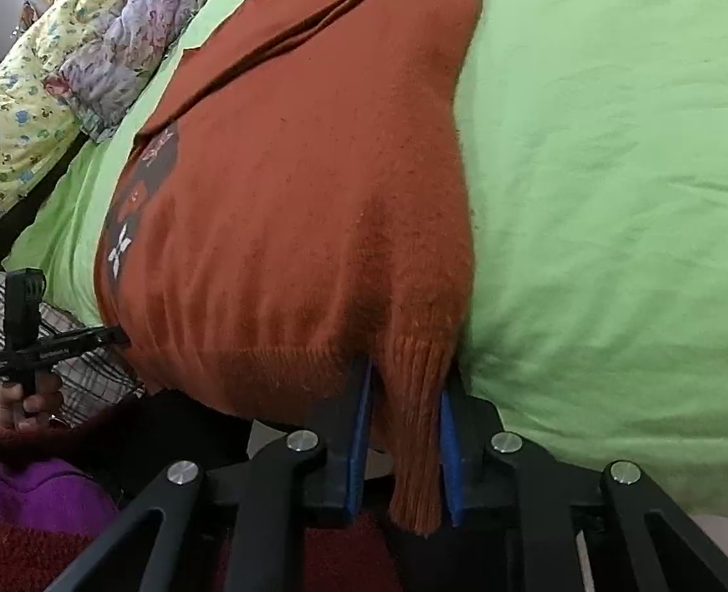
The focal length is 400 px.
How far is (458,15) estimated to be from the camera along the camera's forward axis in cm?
13.5

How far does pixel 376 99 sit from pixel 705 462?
15.3 cm

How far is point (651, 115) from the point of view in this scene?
8.0 centimetres

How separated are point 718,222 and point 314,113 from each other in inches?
7.32

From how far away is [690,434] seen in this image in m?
0.06

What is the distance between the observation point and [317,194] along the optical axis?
151 mm

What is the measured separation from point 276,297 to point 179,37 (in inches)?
30.88

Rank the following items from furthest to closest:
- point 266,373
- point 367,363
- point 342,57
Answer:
1. point 342,57
2. point 266,373
3. point 367,363

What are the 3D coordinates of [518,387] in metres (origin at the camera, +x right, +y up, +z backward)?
(0.040, -0.024, -0.095)

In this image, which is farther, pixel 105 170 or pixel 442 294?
pixel 105 170

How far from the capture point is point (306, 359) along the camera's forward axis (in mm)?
141

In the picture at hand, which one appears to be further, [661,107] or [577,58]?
[577,58]

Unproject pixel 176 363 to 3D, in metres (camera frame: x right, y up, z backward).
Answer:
(-0.127, -0.047, -0.243)

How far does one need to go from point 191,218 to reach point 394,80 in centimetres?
17.2

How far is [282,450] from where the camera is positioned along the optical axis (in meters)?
0.08

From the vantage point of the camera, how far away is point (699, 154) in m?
0.07

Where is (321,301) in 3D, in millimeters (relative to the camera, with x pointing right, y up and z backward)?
(-14, -2, -132)

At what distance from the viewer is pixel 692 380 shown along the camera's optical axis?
0.211 feet

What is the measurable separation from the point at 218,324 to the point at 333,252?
87 millimetres

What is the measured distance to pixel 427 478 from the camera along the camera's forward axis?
104 mm

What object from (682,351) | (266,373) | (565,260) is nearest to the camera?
(682,351)
